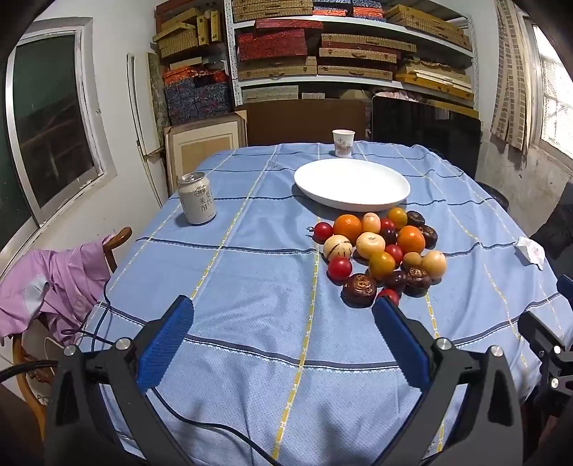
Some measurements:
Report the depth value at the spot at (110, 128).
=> Roughly 918 millimeters.
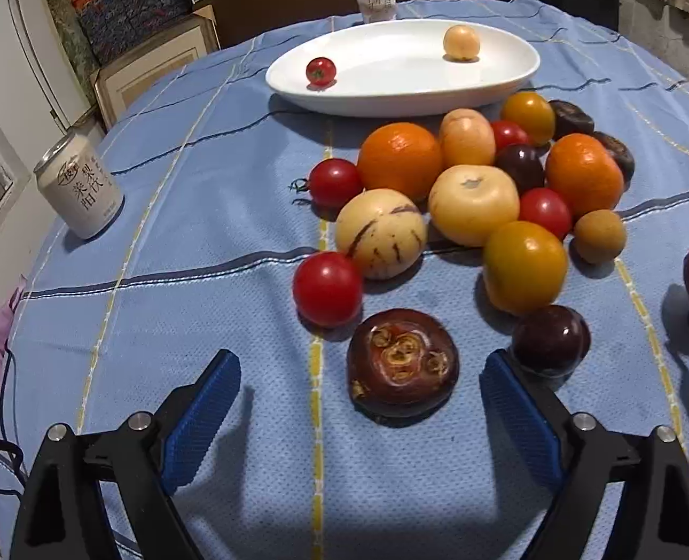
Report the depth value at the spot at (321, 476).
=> Roughly 108 millimeters.
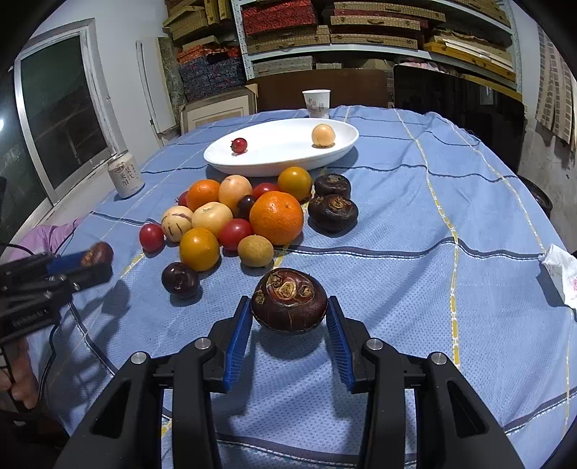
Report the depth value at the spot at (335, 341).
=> Roughly 91 millimeters.
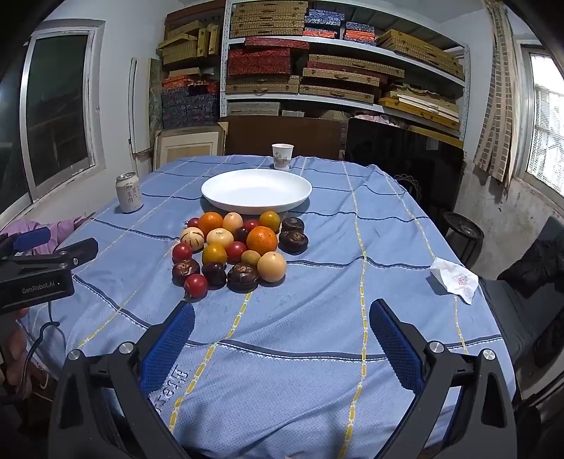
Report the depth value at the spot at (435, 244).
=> Roughly 362 millimeters.
